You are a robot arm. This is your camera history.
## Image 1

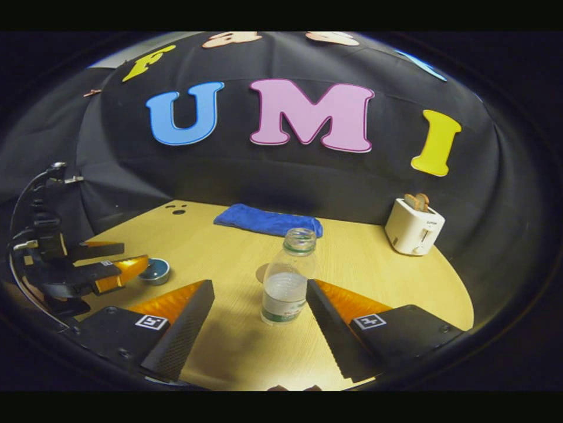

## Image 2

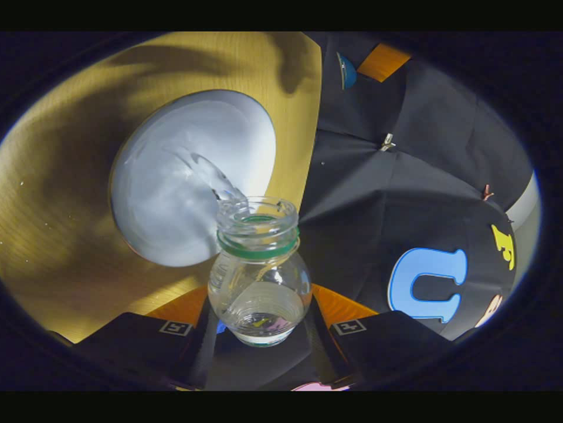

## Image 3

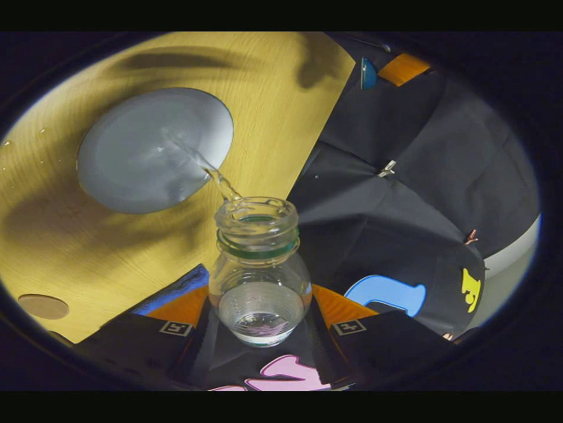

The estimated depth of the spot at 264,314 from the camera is 9.1 centimetres.
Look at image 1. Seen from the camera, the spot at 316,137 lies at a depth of 59.8 centimetres.
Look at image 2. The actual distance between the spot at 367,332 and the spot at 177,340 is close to 8.4 centimetres.
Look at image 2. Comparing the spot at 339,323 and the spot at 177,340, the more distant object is the spot at 339,323.
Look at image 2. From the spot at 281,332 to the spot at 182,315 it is 6.0 centimetres.
